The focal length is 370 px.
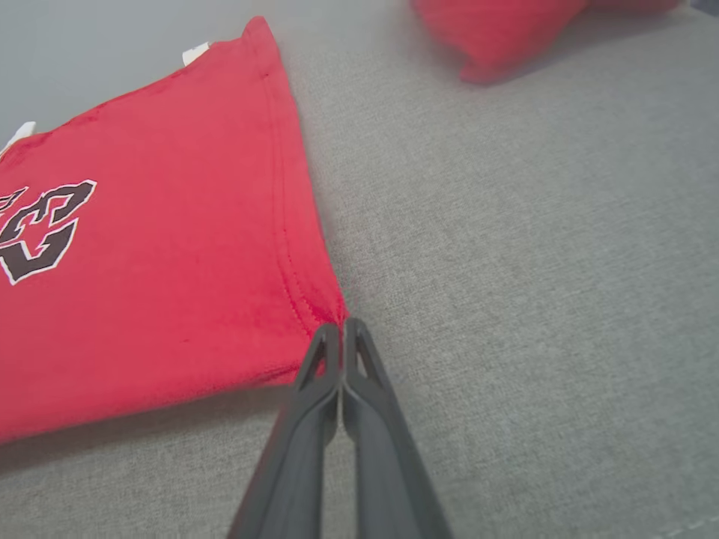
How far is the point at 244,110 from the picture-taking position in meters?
0.243

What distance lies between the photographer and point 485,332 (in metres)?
0.126

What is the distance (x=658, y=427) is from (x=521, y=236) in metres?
0.073

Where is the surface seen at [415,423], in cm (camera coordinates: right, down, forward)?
(1.8, 4.9, 11.6)

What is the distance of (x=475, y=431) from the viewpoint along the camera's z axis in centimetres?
11.1

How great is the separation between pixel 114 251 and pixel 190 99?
0.140 m

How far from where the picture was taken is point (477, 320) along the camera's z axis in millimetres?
129

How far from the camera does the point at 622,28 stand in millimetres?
208

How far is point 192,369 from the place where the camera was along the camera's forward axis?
0.140 meters

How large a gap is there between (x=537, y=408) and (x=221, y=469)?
10.6 cm

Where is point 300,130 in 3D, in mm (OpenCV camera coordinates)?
(-34, -78, 215)

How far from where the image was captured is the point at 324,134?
20.8 cm

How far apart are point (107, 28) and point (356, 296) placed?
0.647m

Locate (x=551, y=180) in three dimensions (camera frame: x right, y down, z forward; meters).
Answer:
(0.076, -0.035, 0.155)

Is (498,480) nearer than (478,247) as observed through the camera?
Yes

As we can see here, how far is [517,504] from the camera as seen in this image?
0.327 feet

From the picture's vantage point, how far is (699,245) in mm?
127

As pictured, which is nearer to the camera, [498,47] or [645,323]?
[645,323]

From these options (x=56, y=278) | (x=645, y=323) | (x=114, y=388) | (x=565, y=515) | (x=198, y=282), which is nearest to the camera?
(x=565, y=515)

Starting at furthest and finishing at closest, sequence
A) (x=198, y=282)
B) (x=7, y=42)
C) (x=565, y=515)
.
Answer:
(x=7, y=42)
(x=198, y=282)
(x=565, y=515)

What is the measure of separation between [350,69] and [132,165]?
0.155m

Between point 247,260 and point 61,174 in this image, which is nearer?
point 247,260

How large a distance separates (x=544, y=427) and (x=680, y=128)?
136 mm
